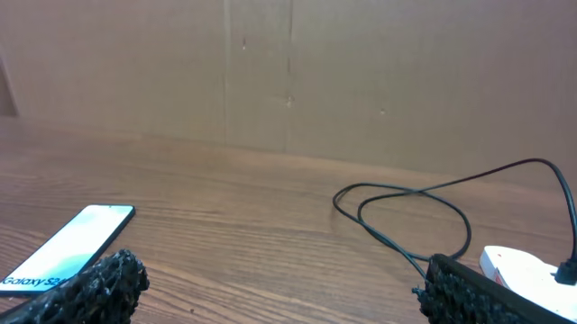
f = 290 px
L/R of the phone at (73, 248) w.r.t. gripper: Left
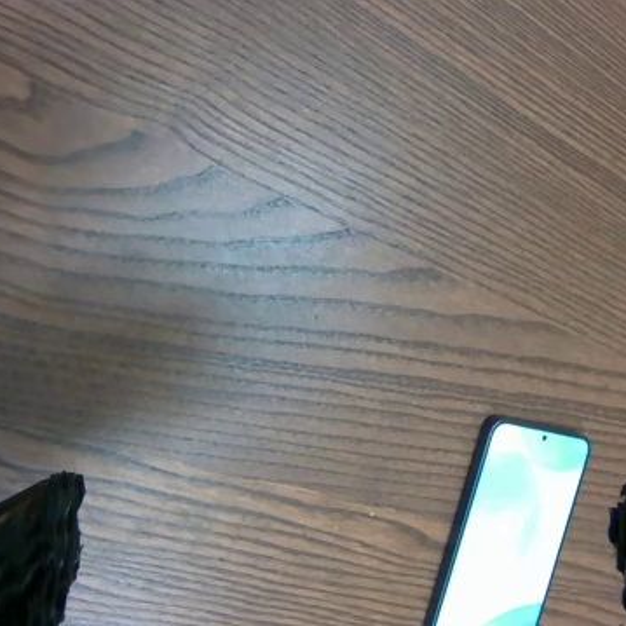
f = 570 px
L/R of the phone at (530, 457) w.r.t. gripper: Right
